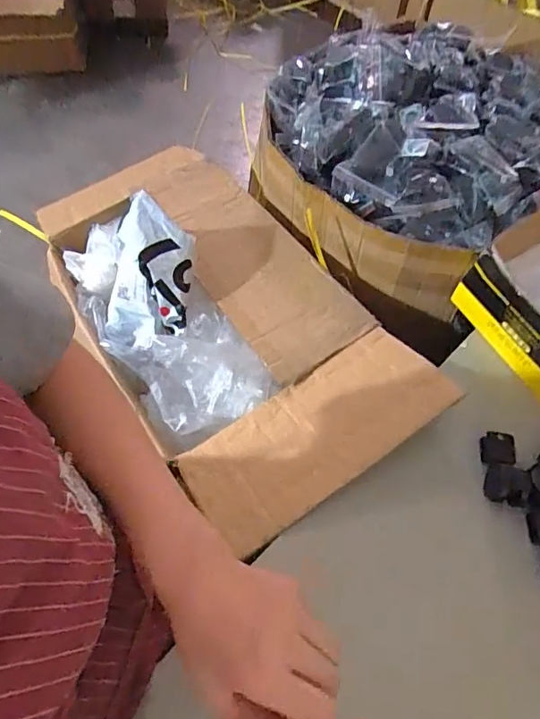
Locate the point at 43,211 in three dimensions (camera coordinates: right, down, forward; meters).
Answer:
(-0.455, -0.298, 1.011)

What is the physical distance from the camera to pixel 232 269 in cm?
78.5

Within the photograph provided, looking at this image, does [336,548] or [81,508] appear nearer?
[81,508]

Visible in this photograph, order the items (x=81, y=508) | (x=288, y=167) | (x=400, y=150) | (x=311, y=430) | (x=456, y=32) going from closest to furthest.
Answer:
(x=81, y=508), (x=311, y=430), (x=400, y=150), (x=288, y=167), (x=456, y=32)

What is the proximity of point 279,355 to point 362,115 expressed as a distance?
15.45 inches

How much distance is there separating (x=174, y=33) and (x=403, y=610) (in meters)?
2.465

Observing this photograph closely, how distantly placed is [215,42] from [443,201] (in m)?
2.129

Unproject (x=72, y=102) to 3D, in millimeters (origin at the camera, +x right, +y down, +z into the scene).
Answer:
(-818, -1069, 2091)

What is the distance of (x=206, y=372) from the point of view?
716mm

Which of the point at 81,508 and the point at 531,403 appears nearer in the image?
the point at 81,508

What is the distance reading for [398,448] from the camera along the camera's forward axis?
0.583m

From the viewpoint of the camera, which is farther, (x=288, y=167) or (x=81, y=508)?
(x=288, y=167)

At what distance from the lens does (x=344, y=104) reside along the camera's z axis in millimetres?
797

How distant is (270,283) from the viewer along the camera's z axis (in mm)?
766

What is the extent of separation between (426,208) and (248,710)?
633mm

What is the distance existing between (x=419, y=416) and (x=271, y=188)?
503 millimetres

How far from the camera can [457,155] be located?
0.712 meters

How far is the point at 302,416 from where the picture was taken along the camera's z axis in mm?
635

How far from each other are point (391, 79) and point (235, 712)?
0.833m

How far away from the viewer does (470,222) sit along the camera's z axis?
2.325 ft

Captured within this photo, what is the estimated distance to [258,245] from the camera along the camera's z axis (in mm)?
807

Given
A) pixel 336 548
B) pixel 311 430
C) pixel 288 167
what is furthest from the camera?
pixel 288 167

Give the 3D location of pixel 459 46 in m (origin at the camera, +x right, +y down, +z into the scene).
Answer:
(0.325, -0.535, 0.864)
